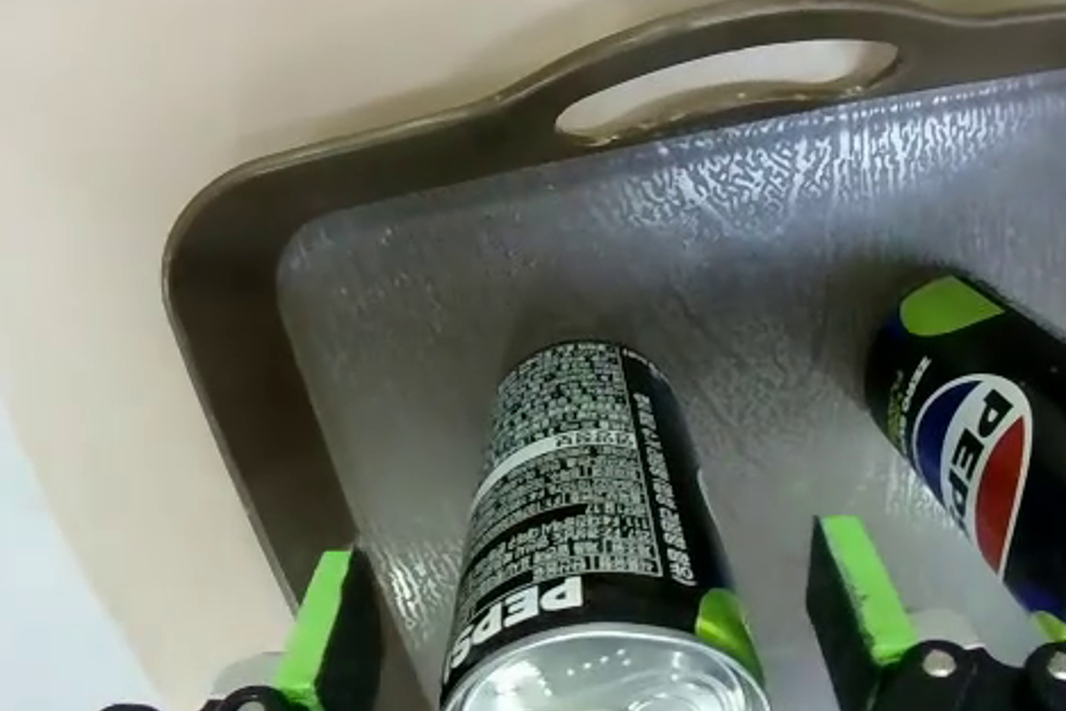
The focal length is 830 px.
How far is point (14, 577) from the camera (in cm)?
25.9
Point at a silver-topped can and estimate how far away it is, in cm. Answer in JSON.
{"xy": [604, 705], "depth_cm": 10.9}
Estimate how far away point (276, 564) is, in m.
0.215
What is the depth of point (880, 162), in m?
0.199
